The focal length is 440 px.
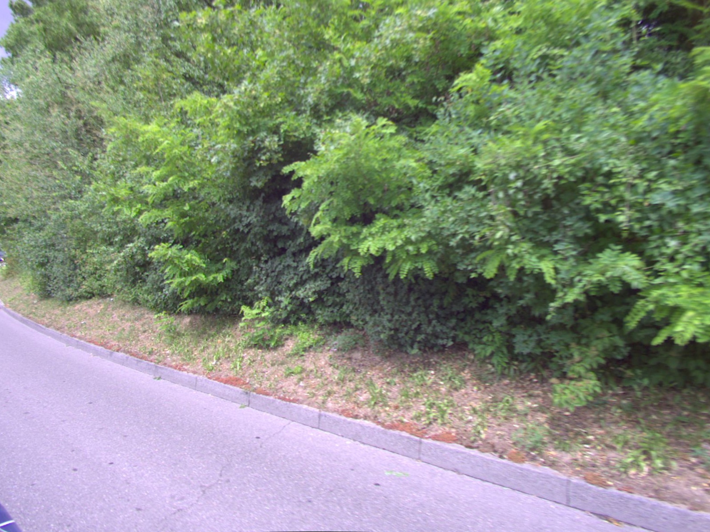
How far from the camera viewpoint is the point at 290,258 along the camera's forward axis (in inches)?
213

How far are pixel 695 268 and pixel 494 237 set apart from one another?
1.22 metres

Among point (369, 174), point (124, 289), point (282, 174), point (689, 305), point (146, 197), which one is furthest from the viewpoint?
point (124, 289)

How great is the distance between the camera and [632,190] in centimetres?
313

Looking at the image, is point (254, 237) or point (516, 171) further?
point (254, 237)

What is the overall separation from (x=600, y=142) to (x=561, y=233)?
597mm

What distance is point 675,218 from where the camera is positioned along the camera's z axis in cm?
274

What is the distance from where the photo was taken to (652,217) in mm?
3077

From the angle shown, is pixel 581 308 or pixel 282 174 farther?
pixel 282 174

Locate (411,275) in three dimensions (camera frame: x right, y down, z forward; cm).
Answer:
(54, 9, 441)

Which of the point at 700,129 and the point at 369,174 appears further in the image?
the point at 369,174

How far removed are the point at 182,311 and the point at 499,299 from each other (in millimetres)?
5428

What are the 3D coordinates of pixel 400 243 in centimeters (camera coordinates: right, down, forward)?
(36, -18, 356)

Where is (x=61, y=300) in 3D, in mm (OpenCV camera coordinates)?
(-7615, 881, 10930)

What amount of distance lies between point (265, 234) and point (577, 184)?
3.48 meters

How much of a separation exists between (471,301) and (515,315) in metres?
0.62

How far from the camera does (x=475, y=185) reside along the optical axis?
374cm

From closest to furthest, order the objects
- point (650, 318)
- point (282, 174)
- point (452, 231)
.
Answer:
point (650, 318) < point (452, 231) < point (282, 174)

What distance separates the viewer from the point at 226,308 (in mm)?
6518

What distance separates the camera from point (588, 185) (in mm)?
2885

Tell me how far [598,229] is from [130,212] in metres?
7.33

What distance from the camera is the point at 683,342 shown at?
3.25m

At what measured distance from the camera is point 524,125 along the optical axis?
3162 mm
